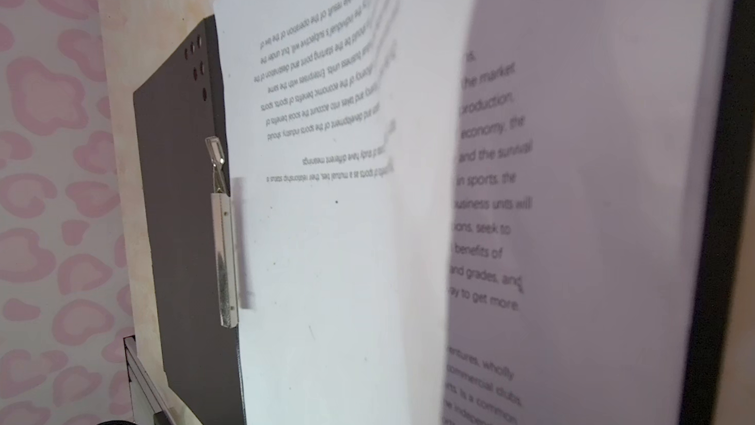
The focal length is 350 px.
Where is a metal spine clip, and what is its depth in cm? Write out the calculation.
Pixel: (219, 197)
Endpoints: (215, 136), (231, 327)
Size in the image = √((231 - 215)² + (327 - 136)²) = 192 px
Physical size ≈ 11.6 cm
Depth = focal length × physical size / size in the image = 350 × 11.6 / 192 = 21.1 cm
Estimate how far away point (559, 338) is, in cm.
8.9
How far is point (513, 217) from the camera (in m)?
0.09
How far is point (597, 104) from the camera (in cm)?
7.6
